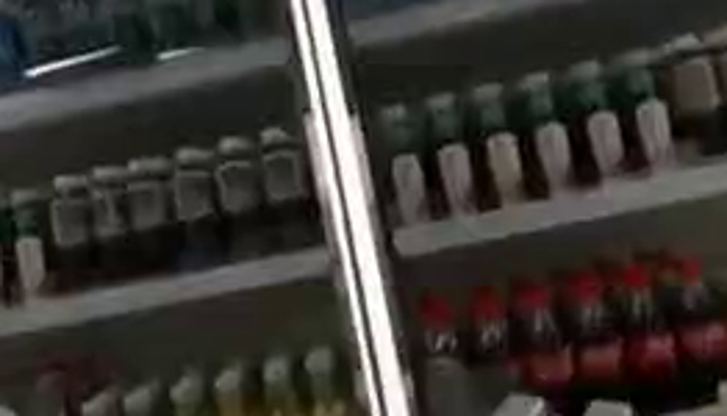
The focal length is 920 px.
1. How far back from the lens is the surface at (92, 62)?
I'd estimate 1523mm.
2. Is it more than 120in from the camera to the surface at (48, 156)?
No
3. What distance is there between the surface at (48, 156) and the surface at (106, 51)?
It's about 290mm.
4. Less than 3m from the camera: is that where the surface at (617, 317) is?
Yes
